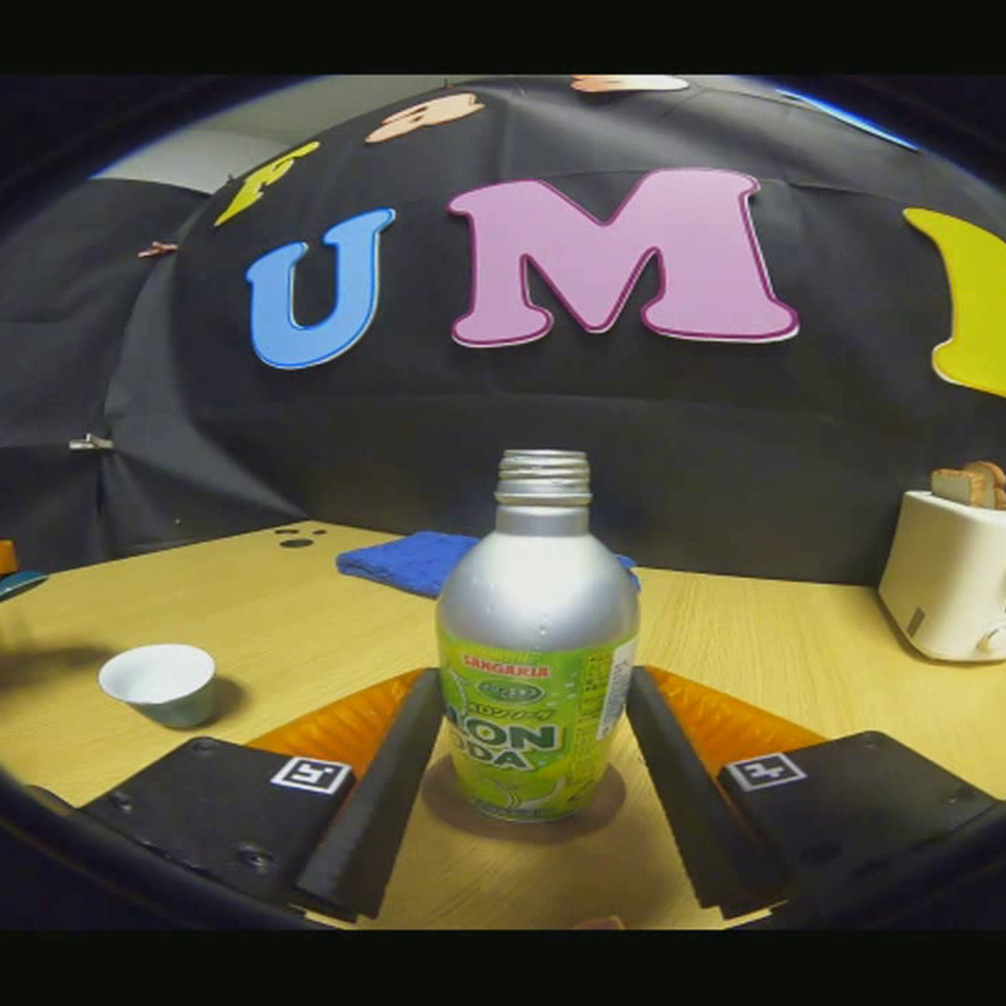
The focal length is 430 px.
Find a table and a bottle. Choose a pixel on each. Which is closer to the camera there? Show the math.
Table: pixel (795, 657), depth ~ 27.5 cm
Bottle: pixel (538, 657), depth ~ 10.9 cm
Depths: 10.9 < 27.5
Closer to the camera: bottle
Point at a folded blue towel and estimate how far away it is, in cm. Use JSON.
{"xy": [411, 559], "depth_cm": 45.6}
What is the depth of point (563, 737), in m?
0.12
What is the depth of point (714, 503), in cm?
43.4
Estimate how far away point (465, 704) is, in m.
0.12
